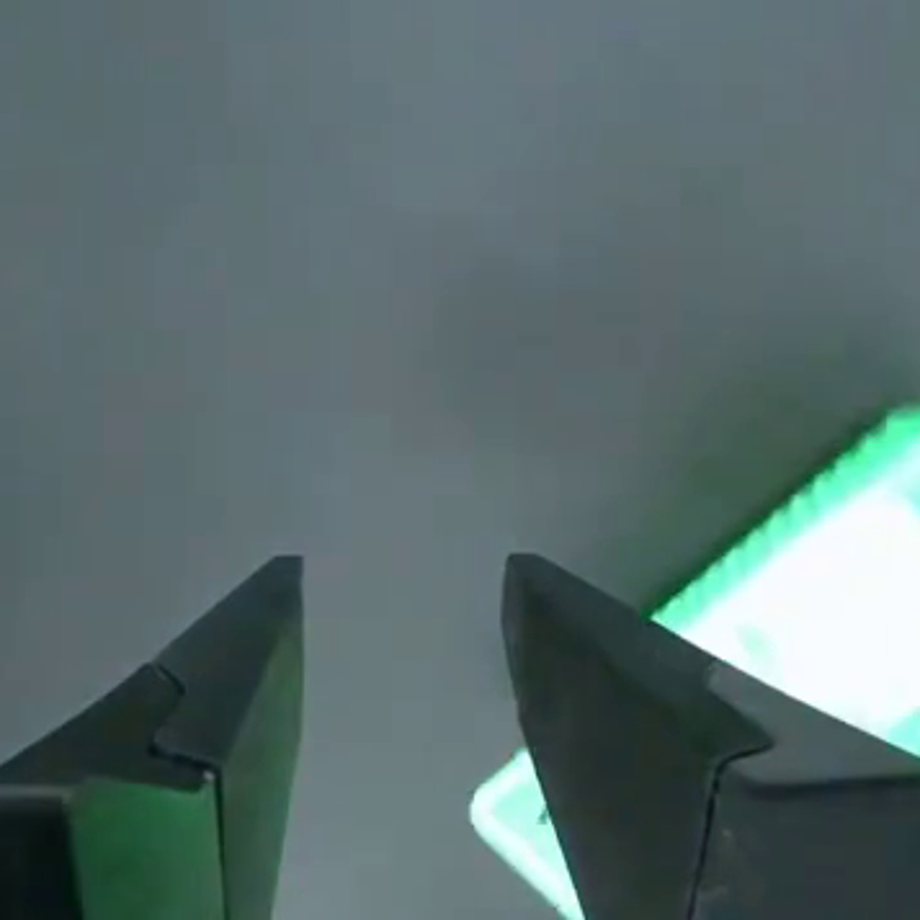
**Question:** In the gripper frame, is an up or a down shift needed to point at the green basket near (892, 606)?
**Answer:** It's down.

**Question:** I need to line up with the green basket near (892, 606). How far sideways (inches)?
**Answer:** Approximately 5.1 in to the right.

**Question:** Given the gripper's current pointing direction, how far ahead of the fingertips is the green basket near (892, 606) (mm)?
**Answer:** About 94 mm.

